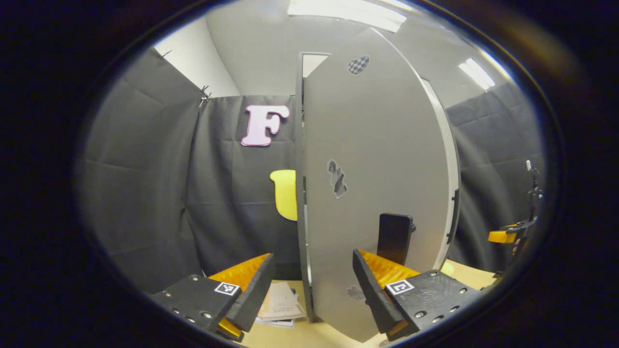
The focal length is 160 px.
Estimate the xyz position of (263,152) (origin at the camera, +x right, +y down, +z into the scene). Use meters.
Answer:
(-0.300, -0.175, 0.962)

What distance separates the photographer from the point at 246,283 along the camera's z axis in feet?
0.253

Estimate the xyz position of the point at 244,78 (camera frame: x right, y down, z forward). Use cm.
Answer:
(-114.3, -197.2, 203.5)

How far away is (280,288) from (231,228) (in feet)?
1.558

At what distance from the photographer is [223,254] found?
0.719 meters

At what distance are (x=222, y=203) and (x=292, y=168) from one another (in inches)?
19.95

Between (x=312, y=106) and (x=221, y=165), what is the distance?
0.758m

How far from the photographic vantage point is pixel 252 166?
919mm

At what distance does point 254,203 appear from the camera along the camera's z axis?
0.870 metres

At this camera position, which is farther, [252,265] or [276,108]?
[276,108]

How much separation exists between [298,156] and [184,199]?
0.807 metres

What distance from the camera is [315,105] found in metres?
0.346

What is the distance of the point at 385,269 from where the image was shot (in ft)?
0.294

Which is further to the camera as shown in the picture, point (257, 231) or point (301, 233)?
point (257, 231)

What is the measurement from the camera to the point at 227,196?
32.44 inches

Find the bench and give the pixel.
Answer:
(290, 336)

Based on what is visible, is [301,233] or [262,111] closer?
[301,233]

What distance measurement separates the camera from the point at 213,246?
2.325ft
